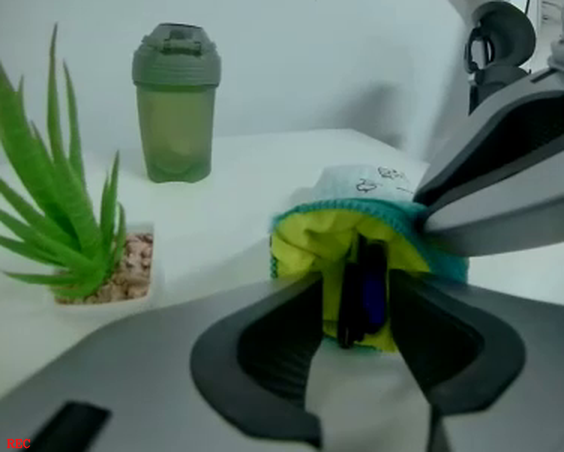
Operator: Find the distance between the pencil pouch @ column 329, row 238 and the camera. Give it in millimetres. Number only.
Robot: 111
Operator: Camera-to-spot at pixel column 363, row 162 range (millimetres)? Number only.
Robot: 354
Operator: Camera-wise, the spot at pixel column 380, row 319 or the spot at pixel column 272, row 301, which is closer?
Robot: spot at pixel column 272, row 301
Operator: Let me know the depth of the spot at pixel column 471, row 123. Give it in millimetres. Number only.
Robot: 82
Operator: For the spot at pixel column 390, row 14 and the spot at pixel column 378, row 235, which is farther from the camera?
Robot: spot at pixel column 390, row 14
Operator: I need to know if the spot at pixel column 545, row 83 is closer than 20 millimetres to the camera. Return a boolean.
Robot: False
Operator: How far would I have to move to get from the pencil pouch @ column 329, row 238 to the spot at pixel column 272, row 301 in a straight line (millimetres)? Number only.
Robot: 46
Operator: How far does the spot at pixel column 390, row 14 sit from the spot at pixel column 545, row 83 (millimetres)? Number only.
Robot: 678
